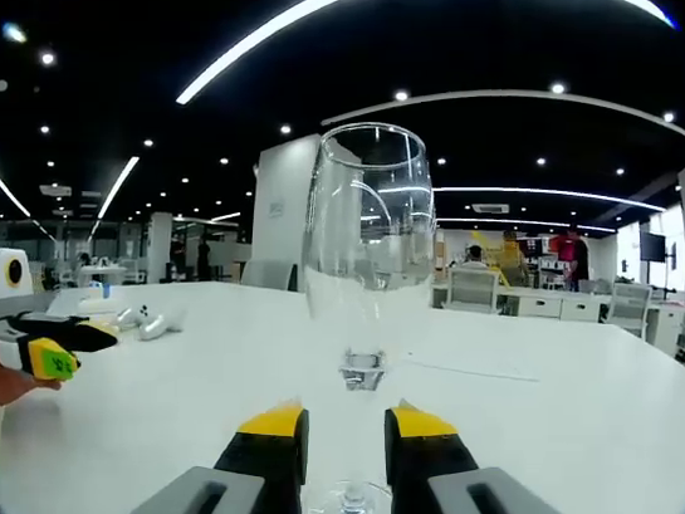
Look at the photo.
which one closer to camera, the spot at pixel (297, 455) or the spot at pixel (377, 343)? -> spot at pixel (297, 455)
The spot at pixel (377, 343) is how far from the spot at pixel (297, 455) in centimetres? No need to be exact. Number only. -> 5
Which one is deeper in the image, the spot at pixel (270, 294) or the spot at pixel (410, 449)? -> spot at pixel (270, 294)
Can you tell if the spot at pixel (381, 437) is more than 40 centimeters away from the camera? -> no
